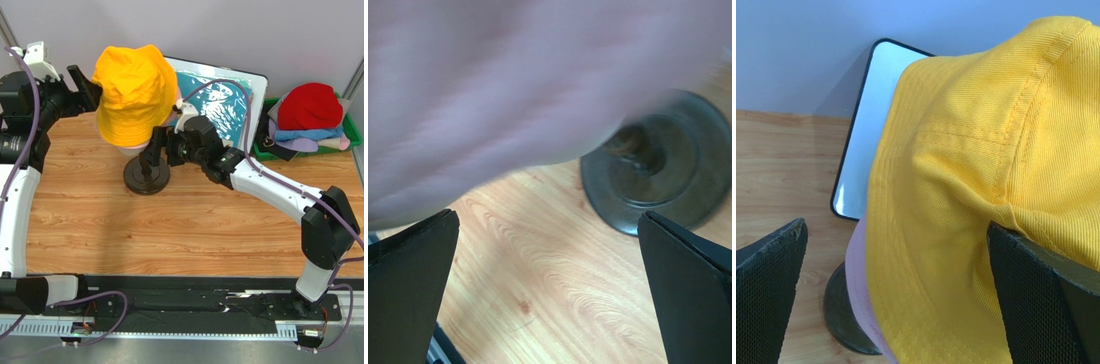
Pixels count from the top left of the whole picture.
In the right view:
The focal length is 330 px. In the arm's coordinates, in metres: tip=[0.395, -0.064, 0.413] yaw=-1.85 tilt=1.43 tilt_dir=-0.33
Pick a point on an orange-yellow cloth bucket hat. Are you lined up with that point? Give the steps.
Orange-yellow cloth bucket hat: at (1056, 167)
Going straight down, the gripper lands at: (881, 246)
Offset right in the image ≈ 0.052 m
Offset up in the image ≈ 0.013 m
Image right, in the arm's axes = (cos(yaw), sin(yaw)) = (cos(-1.85), sin(-1.85)) = (-0.276, -0.961)
Image up, in the arm's axes = (-sin(yaw), cos(yaw)) = (0.961, -0.276)
Move = offset right × image right + offset up × image up = 0.052 × (-0.276, -0.961) + 0.013 × (0.961, -0.276) = (-0.002, -0.054) m
Goal = tip + move = (0.395, -0.064) + (-0.002, -0.054) = (0.393, -0.118) m
Length of the move = √((-0.002)² + (-0.054)²) = 0.054 m
Lined up (within 0.02 m)? 0.054 ≥ 0.02, so no
